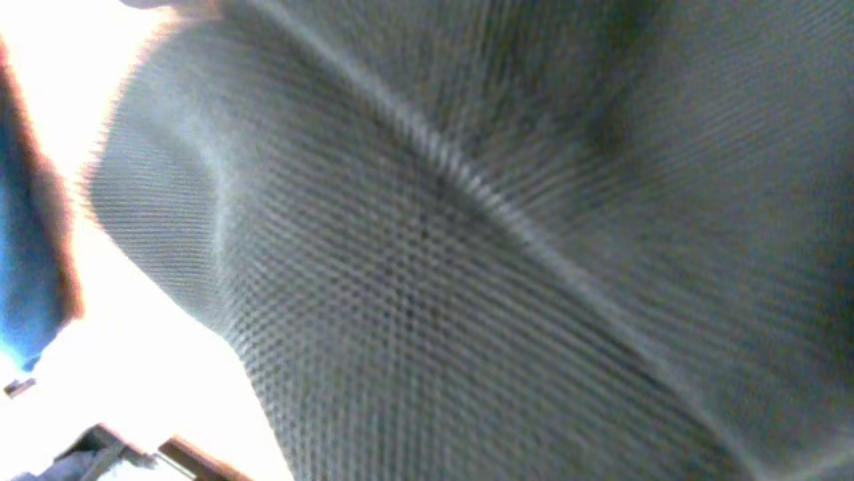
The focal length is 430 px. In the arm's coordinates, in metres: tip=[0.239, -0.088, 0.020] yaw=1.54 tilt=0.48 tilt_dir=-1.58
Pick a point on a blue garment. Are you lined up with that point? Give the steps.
Blue garment: at (31, 299)
Where the gripper would land: (482, 309)
Gap right in the image ≈ -0.306 m
Gap up in the image ≈ -0.091 m, ignoring height (the point only appears above the landing spot because of the viewpoint)
Image right, in the arm's axes = (cos(yaw), sin(yaw)) = (cos(1.54), sin(1.54)) = (0.031, 1.000)
Image up, in the arm's axes = (-sin(yaw), cos(yaw)) = (-1.000, 0.031)
Move = gap right × image right + gap up × image up = -0.306 × (0.031, 1.000) + (-0.091) × (-1.000, 0.031) = (0.082, -0.309) m
Target = tip + move = (0.239, -0.088) + (0.082, -0.309) = (0.321, -0.397) m
Length of the move = √(0.082² + (-0.309)²) = 0.320 m
Lined up (within 0.02 m)? 0.320 ≥ 0.02, so no
